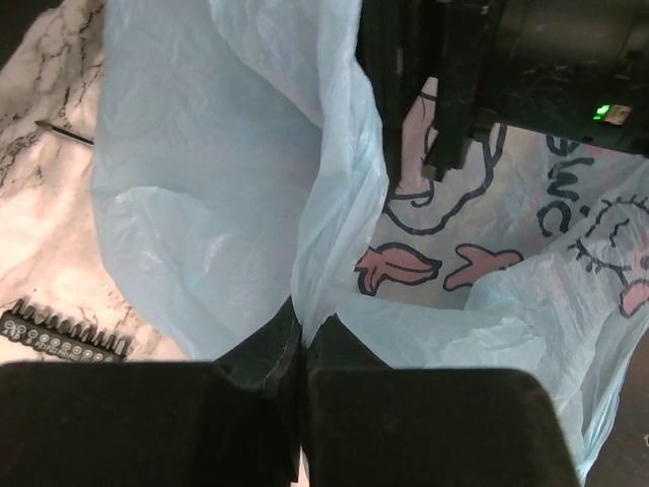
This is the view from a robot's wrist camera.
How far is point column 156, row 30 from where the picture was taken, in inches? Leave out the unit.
9.3
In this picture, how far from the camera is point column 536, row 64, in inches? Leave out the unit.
4.8
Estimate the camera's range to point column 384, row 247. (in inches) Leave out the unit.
10.7
